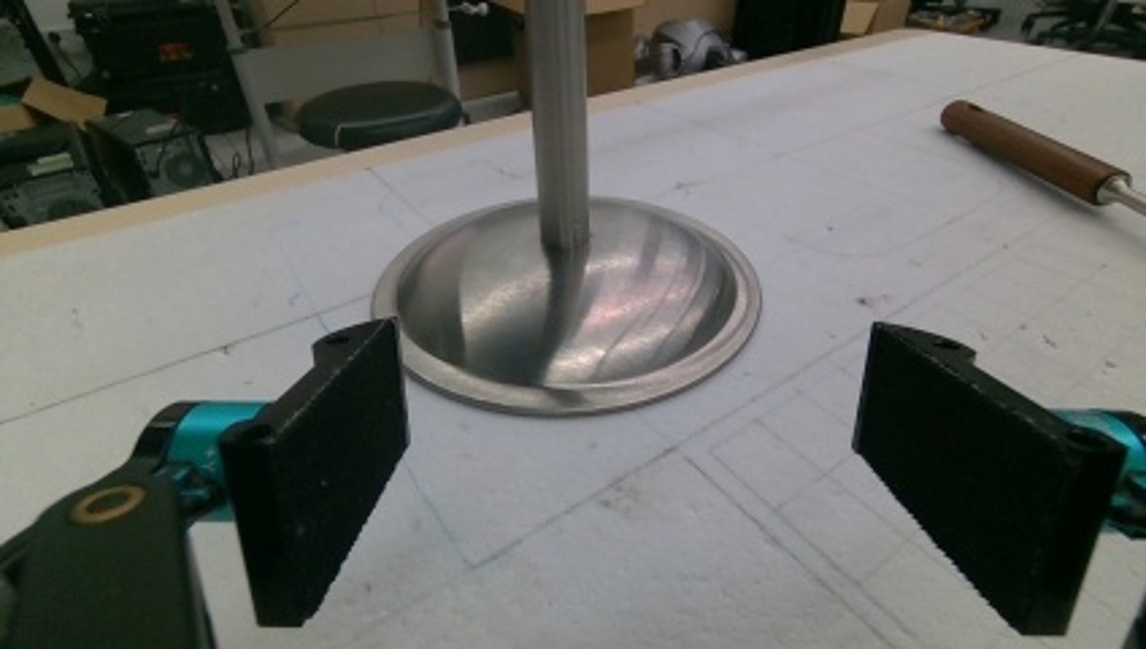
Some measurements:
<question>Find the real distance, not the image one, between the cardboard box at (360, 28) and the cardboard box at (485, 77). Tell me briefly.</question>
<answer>Approximately 85.9 centimetres.</answer>
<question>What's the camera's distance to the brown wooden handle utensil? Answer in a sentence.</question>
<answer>I'd estimate 26.2 centimetres.</answer>
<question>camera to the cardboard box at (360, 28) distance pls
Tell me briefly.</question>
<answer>Somewhere near 180.0 centimetres.</answer>
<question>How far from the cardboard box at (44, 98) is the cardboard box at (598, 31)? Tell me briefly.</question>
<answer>Straight line: 181.1 centimetres.</answer>
